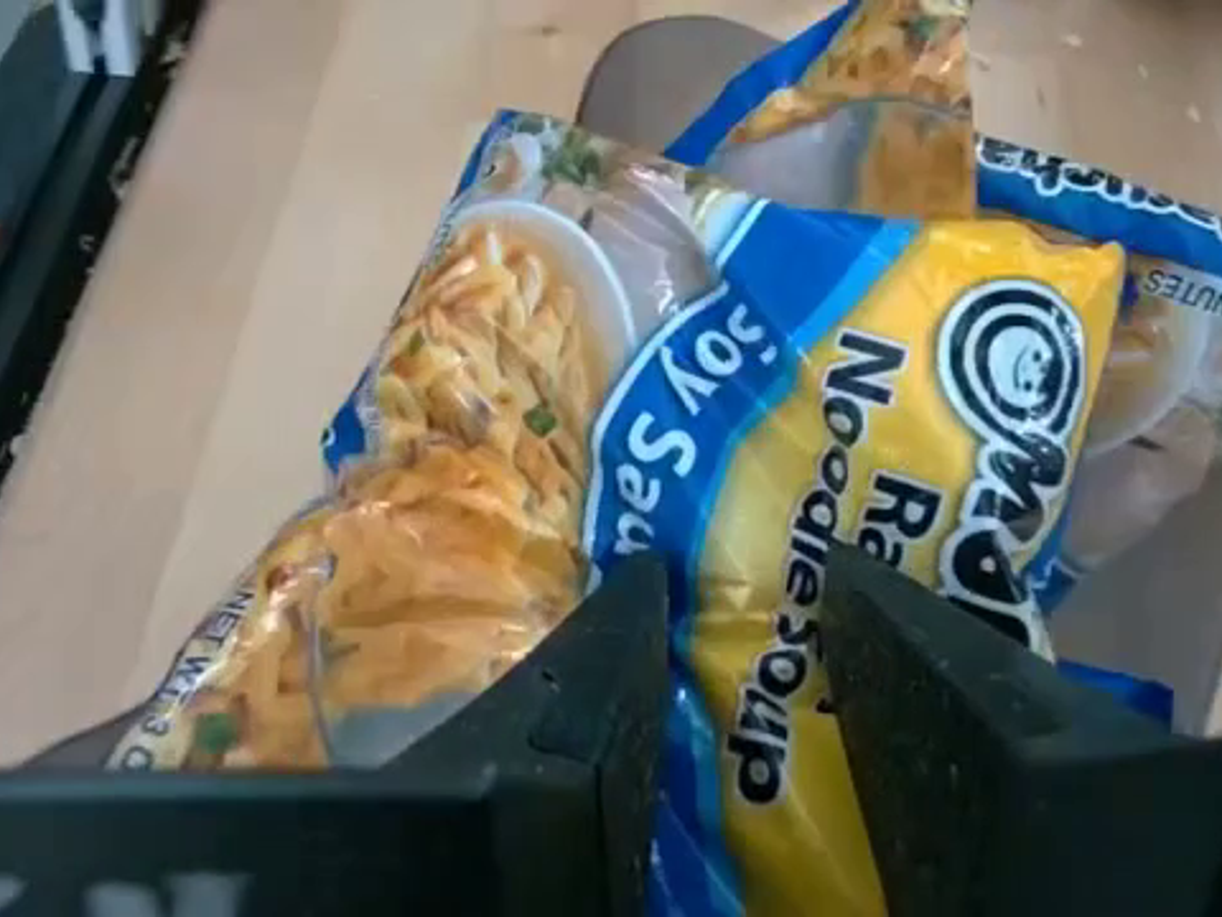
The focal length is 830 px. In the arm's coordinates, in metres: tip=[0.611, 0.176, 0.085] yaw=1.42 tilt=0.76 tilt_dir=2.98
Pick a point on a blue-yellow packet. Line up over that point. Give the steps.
Blue-yellow packet: at (871, 436)
Spot straight below the gripper: (741, 601)
Error right in the image ≈ 0.016 m
Error up in the image ≈ 0.018 m
Image right, in the arm's axes = (cos(yaw), sin(yaw)) = (cos(1.42), sin(1.42)) = (0.150, 0.989)
Image up, in the arm's axes = (-sin(yaw), cos(yaw)) = (-0.989, 0.150)
Move = error right · image right + error up · image up = 0.016 · (0.150, 0.989) + 0.018 · (-0.989, 0.150) = (-0.015, 0.019) m
Goal = tip + move = (0.611, 0.176) + (-0.015, 0.019) = (0.596, 0.195) m
Distance to move = √((-0.015)² + 0.019²) = 0.024 m
Lined up already (within 0.02 m)? 0.024 ≥ 0.02, so no
